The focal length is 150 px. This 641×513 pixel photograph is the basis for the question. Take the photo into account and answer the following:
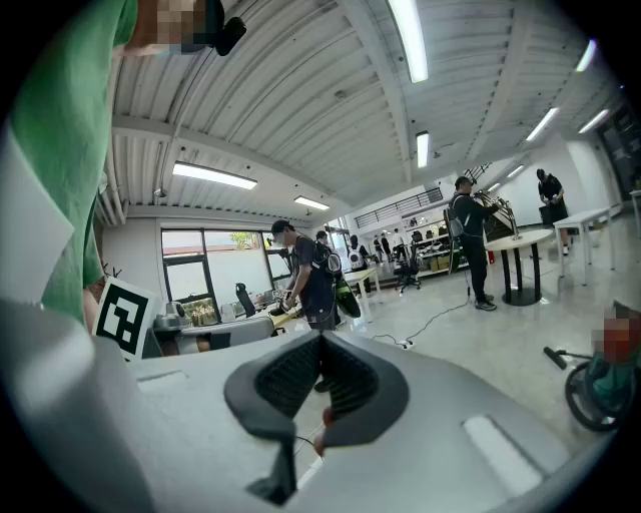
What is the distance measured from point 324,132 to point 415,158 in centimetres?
236.2

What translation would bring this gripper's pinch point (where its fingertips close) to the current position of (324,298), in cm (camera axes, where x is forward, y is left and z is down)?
(106.9, -2.8, 28.1)

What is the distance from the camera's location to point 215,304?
119.77 inches

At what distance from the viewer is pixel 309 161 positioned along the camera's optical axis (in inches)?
95.93

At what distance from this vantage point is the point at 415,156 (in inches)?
106.29

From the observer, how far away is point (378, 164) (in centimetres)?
289.7

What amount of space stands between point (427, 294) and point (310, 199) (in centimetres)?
314.1

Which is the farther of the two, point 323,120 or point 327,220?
point 327,220

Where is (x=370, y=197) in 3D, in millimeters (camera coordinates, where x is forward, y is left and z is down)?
(4444, -1534, -1837)

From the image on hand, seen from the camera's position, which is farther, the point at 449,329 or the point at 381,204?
the point at 381,204

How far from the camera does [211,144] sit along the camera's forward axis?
1.349 metres

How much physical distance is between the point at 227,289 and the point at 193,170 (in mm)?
2820

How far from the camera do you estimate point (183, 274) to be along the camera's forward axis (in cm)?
264.5

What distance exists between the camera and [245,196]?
303.2 centimetres

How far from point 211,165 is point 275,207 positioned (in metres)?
2.157

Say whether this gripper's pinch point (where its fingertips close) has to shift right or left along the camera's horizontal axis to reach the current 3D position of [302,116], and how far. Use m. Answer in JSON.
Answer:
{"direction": "left", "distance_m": 0.225}

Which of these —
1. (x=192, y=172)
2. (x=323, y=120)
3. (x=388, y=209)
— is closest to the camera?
(x=192, y=172)

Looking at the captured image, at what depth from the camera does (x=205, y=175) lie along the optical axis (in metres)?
1.561

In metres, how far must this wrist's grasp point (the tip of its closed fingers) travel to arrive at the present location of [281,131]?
2.393

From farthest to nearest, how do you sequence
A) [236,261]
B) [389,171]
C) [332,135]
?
[236,261]
[389,171]
[332,135]

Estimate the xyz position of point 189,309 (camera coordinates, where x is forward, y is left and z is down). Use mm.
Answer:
(2567, 2865, 1154)

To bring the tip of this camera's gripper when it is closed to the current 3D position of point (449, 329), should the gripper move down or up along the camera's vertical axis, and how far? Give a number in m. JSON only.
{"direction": "down", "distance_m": 0.797}

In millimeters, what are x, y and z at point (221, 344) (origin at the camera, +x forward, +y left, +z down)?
(128, 105, 93)

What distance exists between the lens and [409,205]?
4770 millimetres

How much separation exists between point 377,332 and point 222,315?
10.554ft

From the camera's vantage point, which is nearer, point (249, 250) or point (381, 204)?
point (249, 250)

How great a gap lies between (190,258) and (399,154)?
200.11 inches
